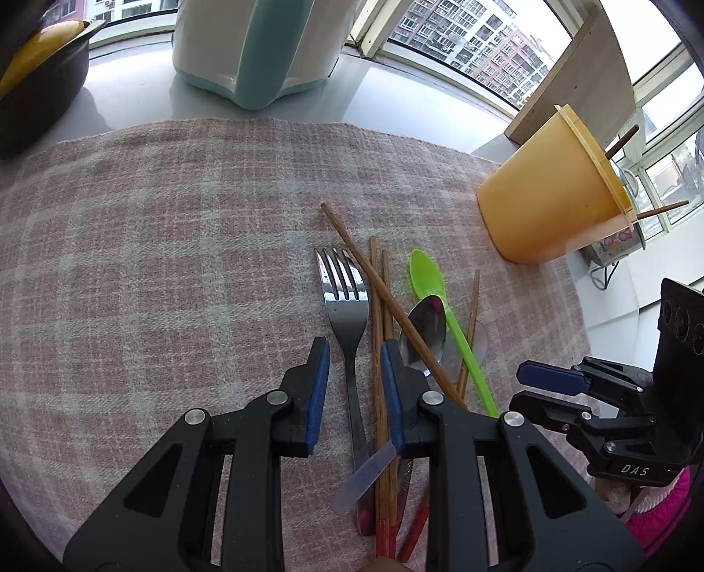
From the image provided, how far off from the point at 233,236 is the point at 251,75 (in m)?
0.103

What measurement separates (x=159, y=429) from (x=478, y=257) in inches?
10.16

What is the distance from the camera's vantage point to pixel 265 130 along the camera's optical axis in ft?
0.574

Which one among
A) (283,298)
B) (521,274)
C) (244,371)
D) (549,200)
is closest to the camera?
(244,371)

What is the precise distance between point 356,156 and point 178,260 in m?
0.153

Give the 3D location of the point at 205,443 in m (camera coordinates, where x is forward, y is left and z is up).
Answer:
(0.057, 0.041, -0.046)

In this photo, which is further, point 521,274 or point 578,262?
point 578,262

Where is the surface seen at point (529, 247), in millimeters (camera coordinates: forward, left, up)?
(214, -164, 28)

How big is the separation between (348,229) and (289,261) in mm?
46

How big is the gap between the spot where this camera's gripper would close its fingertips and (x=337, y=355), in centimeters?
1.5

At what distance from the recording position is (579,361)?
25.8 cm

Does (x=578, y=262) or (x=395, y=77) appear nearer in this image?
(x=395, y=77)

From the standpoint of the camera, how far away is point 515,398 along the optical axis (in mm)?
124

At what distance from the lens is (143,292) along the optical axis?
0.108 meters

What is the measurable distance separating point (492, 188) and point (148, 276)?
288mm

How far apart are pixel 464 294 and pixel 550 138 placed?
6.16 inches

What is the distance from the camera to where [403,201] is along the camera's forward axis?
204 mm

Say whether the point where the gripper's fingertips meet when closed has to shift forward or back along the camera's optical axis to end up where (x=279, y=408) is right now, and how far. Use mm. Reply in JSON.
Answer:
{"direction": "back", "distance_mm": 58}

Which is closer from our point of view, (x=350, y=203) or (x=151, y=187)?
(x=151, y=187)

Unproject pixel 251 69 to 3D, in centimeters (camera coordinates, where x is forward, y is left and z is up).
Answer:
(11.9, 6.2, 12.5)

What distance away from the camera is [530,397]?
0.119 m

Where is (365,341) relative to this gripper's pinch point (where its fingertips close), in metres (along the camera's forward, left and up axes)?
(0.020, -0.007, -0.001)

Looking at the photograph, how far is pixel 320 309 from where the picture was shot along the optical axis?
14.6 cm

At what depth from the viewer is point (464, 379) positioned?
15.8 cm

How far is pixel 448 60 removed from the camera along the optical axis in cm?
38.5

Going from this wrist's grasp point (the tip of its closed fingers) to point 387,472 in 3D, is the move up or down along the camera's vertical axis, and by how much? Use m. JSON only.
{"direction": "down", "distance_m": 0.071}

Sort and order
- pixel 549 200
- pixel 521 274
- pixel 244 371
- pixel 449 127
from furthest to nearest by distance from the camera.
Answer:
1. pixel 449 127
2. pixel 521 274
3. pixel 549 200
4. pixel 244 371
